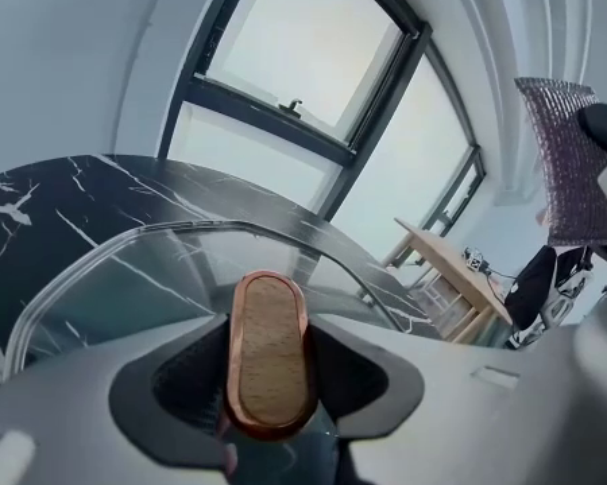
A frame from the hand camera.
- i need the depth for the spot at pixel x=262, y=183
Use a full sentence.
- The spot at pixel x=262, y=183 has a depth from the camera of 942 millimetres.
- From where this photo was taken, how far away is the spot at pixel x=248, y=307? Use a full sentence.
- The camera sees the spot at pixel x=248, y=307 at a depth of 96 millimetres.
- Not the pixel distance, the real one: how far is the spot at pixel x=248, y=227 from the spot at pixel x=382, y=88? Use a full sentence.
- The spot at pixel x=382, y=88 lies at a distance from the spot at pixel x=248, y=227 of about 1028 millimetres.
